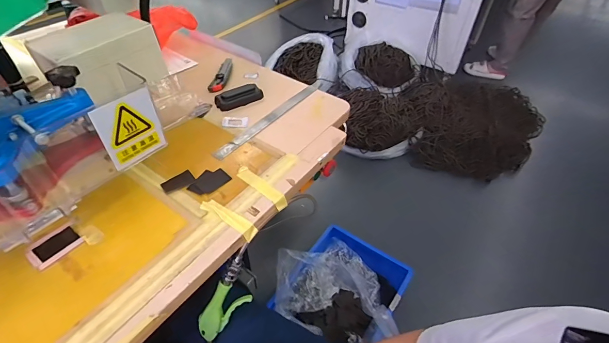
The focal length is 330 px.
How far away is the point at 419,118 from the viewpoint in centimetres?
189.4

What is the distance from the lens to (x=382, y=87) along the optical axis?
7.066 ft

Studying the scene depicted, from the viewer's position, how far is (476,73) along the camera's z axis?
2.46 metres

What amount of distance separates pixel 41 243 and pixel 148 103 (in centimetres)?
27.3

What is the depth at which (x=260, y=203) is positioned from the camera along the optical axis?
56.5 centimetres

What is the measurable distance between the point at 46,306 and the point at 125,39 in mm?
394

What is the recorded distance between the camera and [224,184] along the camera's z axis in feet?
1.94

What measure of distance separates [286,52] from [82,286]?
210.2cm

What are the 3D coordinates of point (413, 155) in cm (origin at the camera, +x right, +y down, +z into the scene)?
(58.1, -8.7, 176.7)

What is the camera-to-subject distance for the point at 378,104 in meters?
1.81

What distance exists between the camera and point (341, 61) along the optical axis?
2.19 metres

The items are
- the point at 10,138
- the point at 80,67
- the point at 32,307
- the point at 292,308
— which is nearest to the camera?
the point at 10,138

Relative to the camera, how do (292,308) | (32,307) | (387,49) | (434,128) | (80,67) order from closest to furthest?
(32,307), (80,67), (292,308), (434,128), (387,49)

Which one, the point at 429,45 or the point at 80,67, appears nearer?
the point at 80,67

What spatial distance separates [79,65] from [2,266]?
0.994 feet

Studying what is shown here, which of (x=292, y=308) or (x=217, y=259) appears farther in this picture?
(x=292, y=308)

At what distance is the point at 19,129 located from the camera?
15.24 inches

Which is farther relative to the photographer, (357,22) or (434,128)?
(357,22)

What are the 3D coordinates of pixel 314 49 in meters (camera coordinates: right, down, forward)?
(0.068, -0.817, 2.222)

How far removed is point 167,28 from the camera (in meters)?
0.92

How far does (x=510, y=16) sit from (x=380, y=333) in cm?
222.4

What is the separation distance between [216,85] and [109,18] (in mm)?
278

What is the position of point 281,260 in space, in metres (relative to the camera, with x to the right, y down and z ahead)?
(-0.072, 0.278, 1.037)
